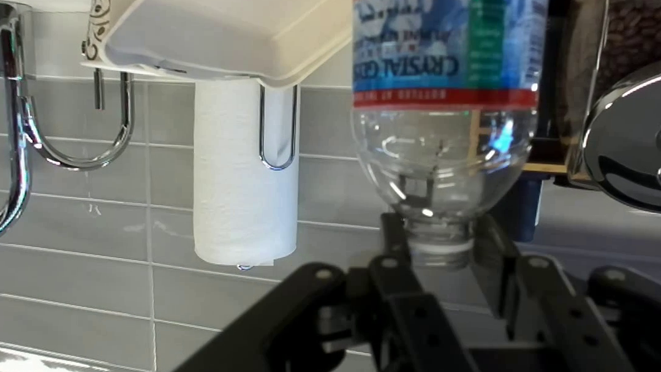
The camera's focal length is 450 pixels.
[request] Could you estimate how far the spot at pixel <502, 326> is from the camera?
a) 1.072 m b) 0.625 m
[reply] b
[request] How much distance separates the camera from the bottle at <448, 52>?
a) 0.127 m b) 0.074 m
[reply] a
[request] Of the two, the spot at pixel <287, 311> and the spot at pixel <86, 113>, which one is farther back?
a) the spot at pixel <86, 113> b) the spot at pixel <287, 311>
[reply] a
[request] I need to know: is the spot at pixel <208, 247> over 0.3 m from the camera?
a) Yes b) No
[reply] a
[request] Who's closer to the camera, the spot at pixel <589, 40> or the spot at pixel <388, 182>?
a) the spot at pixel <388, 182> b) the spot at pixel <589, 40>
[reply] a
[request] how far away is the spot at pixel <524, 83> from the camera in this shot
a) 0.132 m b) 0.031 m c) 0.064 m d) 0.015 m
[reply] a
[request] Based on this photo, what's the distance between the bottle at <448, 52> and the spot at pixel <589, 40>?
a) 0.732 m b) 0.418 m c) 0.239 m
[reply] c
